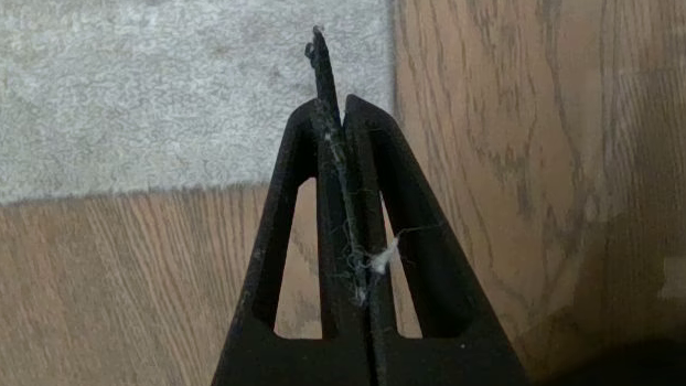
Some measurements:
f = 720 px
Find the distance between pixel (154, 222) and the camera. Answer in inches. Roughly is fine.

Roughly 20 inches.

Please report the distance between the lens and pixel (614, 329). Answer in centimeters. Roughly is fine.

58 centimeters.

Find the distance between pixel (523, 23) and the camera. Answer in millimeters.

The camera is 464 millimeters from pixel (523, 23).

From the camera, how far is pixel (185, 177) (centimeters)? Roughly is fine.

Its depth is about 48 centimeters.

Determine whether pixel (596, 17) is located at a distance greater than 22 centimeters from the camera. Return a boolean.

true

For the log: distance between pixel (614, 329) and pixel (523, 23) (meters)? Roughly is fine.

Roughly 0.26 meters.

